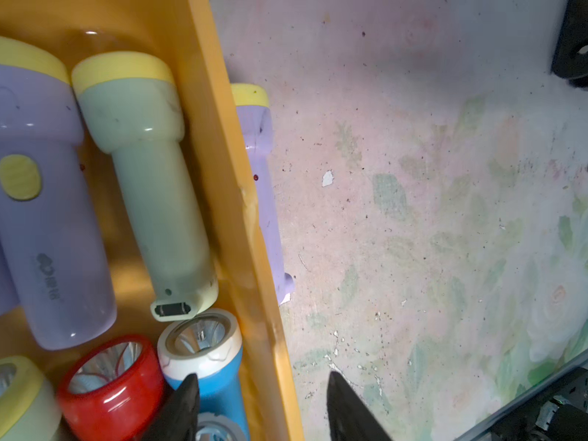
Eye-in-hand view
Tell me the distance from the viewpoint to the spot at pixel [319, 271].
Answer: Roughly 20.1 centimetres
How far is the spot at pixel [185, 172] located from the spot at pixel [319, 271]?
Answer: Roughly 12.6 centimetres
In three-dimensional space, how far apart are the spot at pixel [236, 258] and the spot at pixel [162, 346]?
Answer: Roughly 6.3 centimetres
Work out how far the spot at pixel [236, 258] is from the camera's viewpoint.
Answer: Roughly 11.8 centimetres
Need the closer of the spot at pixel [25, 255] and the spot at pixel [108, 39] to the camera.
Answer: The spot at pixel [25, 255]
